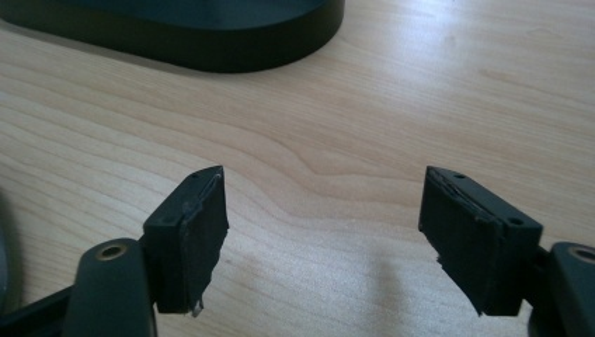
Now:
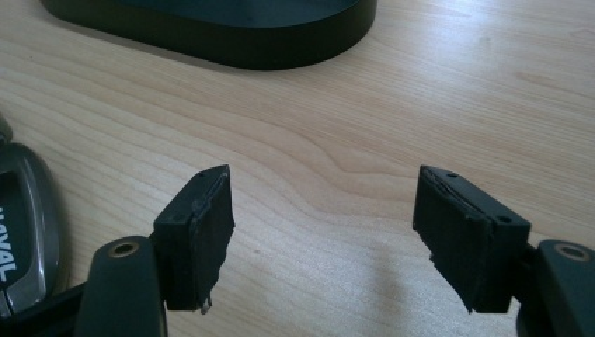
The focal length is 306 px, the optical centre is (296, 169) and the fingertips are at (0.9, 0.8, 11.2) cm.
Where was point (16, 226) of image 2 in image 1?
out of view
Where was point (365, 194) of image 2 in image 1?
[338, 196]
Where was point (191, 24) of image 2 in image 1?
[154, 27]
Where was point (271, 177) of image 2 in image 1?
[242, 183]
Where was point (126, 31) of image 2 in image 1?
[85, 35]
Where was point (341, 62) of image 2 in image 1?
[310, 63]
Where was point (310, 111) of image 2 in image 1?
[281, 114]
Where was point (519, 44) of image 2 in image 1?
[482, 42]
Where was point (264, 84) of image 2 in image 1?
[232, 88]
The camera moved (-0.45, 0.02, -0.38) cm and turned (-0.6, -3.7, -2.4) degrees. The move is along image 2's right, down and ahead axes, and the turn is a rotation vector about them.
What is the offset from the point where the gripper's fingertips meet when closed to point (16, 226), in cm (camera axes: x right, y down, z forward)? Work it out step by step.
Same point in image 1: out of view, so can't triangulate
Depth ~ 13.1 cm
Right of the camera = (x - centre x) * depth / focal length = (16 - 296) * 13.1 / 306 = -12.0 cm
Down from the camera = (y - centre y) * depth / focal length = (226 - 169) * 13.1 / 306 = 2.4 cm
From the fingertips = (right, down, depth) - fingertips = (-12.0, 2.4, 13.1) - (0.9, 0.8, 11.2) = (-12.9, 1.6, 1.9) cm
Is that point where the fingertips would close? no
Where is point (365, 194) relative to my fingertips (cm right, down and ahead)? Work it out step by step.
Same point in image 1: (338, 196)
Lens distortion: small
Without the rotation = (338, 196) rotated by (0.6, 3.7, 2.4) degrees = (357, 195)
Disparity in x = 357 - 365 = -8 px, too small to triangulate
Depth ~ 14.5 cm
Right of the camera = (x - centre x) * depth / focal length = (365 - 296) * 14.5 / 306 = 3.3 cm
Down from the camera = (y - centre y) * depth / focal length = (194 - 169) * 14.5 / 306 = 1.2 cm
From the fingertips = (right, down, depth) - fingertips = (3.3, 1.2, 14.5) - (0.9, 0.8, 11.2) = (2.4, 0.4, 3.3) cm
Is that point where the fingertips would close? no
